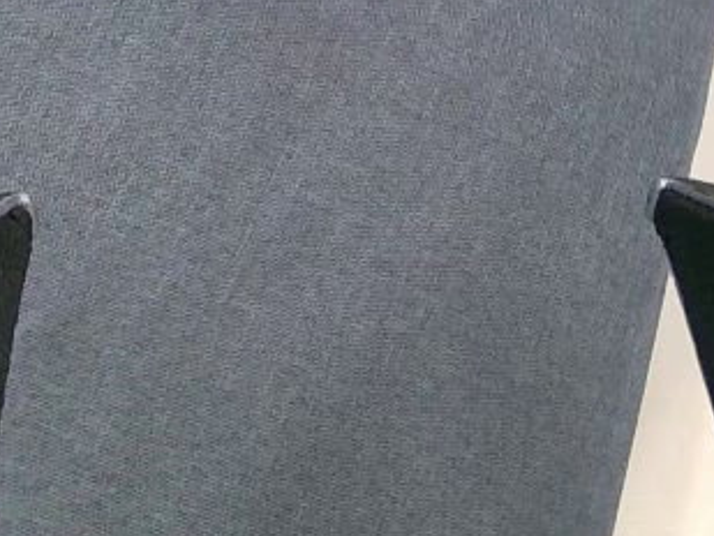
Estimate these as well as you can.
Input: Estimate how far from the lens point [68, 391] is. Measure in m. Round it. Number only.
Output: 0.18
Input: Please report the distance between the lens and point [712, 206]. Measure in m. Round it. Number only.
Output: 0.10
Input: Can you estimate how far point [712, 206] is from point [128, 229], in m? Round it. Number only.
Output: 0.13
Input: Where along the depth axis is point [128, 229], counting from the camera, in m? Round it. Number only.
Output: 0.19
Input: Check whether point [84, 296] lies at a greater depth than point [352, 128]. Return a boolean.
Output: false
Input: What's the camera depth reading for point [613, 234], in m? Round it. Number only.
Output: 0.23
